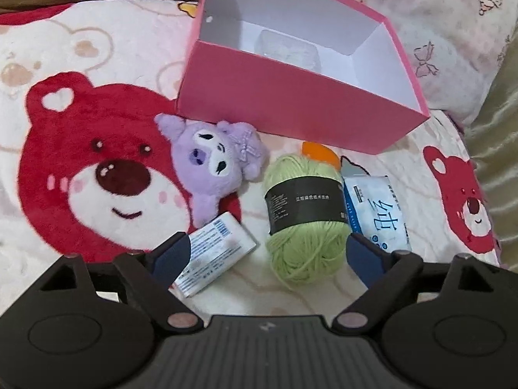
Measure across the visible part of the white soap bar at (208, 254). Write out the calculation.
Real size: about 4.2 cm
Edge pixels: (192, 233), (223, 272)
Size in the image = sqrt((223 - 192)^2 + (272 - 233)^2) = 50 px
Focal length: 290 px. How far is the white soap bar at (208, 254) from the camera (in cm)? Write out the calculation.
Depth = focal length * real size / size in the image = 290 * 4.2 / 50 = 24.4 cm
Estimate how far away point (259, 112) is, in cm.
29.3
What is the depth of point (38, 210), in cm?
19.0
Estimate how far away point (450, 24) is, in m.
0.409
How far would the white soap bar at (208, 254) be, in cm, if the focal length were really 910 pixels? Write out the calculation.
Depth = focal length * real size / size in the image = 910 * 4.2 / 50 = 76.4 cm
